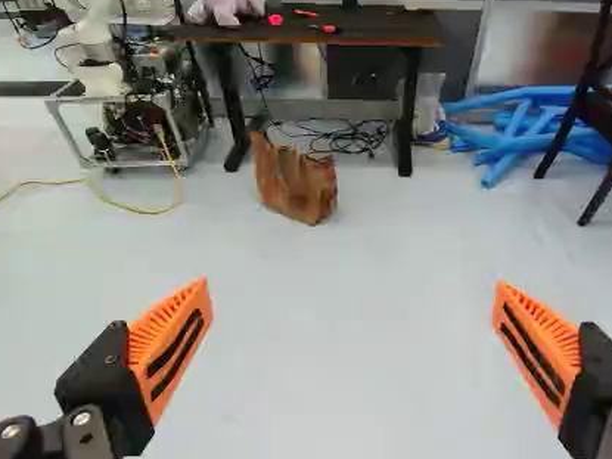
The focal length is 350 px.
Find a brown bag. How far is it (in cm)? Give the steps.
Pixel: (295, 180)
Endpoints: (254, 164), (336, 197)
Apparent size = sqrt((336 - 254)^2 + (197 - 164)^2) = 88 px
True size ≈ 36.9 cm
Distance from the camera = focal length * true size / apparent size = 350 * 36.9 / 88 = 146.8 cm
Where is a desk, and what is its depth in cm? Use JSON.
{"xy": [385, 31], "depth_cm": 137.7}
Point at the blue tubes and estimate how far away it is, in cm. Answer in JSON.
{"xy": [510, 130], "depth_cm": 177.8}
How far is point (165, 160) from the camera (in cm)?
168.1
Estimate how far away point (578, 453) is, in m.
0.116
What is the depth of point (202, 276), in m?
1.269
